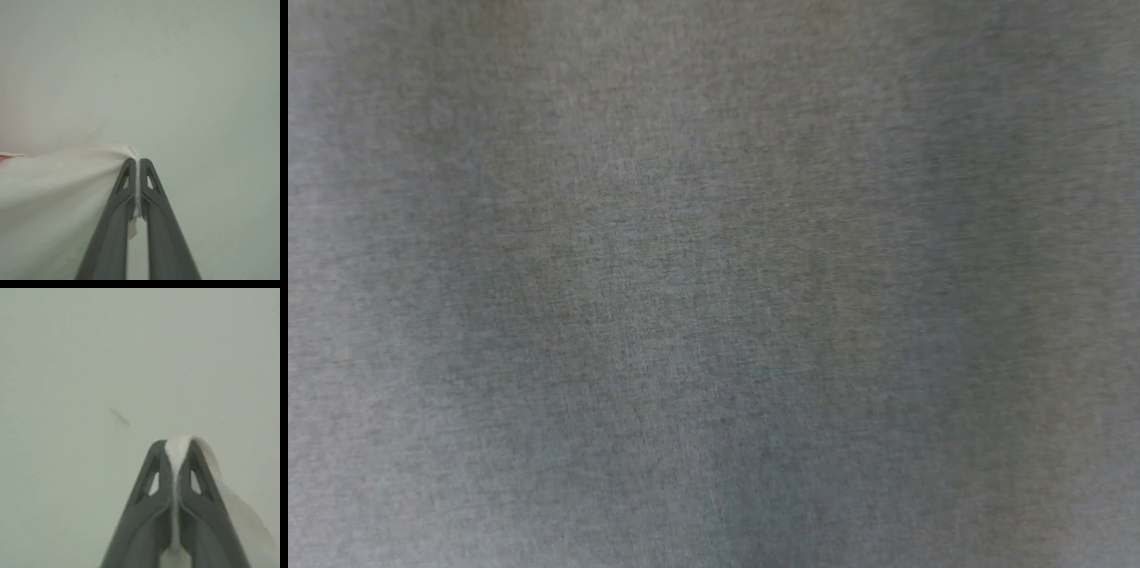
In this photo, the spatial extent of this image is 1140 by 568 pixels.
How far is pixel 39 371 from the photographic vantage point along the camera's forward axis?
18.2cm

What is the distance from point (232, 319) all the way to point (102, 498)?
0.148 meters

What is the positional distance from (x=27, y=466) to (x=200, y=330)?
13.1 centimetres

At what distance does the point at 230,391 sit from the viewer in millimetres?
225

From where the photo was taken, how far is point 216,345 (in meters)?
0.225

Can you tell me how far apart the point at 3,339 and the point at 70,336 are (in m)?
0.033

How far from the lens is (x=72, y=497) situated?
0.578ft

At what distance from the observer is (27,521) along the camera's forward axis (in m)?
0.171

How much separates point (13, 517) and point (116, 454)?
5.5 cm

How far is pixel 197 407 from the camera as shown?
0.212 m

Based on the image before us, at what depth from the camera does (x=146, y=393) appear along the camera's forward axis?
0.664 ft

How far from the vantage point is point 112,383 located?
198 mm

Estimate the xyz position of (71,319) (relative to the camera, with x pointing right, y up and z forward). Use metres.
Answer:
(-0.037, 0.059, 0.188)

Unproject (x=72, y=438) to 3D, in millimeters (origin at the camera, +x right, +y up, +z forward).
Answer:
(-33, -5, 181)

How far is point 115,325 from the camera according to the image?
0.198 meters

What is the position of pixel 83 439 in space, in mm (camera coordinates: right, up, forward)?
(-28, -6, 183)

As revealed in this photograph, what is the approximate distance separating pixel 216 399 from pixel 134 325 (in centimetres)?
7.0
